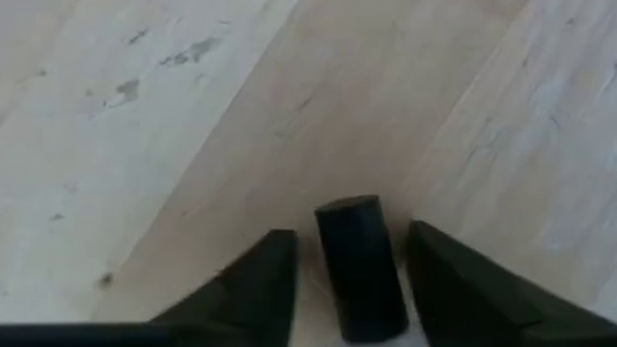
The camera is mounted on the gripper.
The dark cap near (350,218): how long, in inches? approx. 1.3 inches
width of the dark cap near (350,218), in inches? approx. 0.6 inches
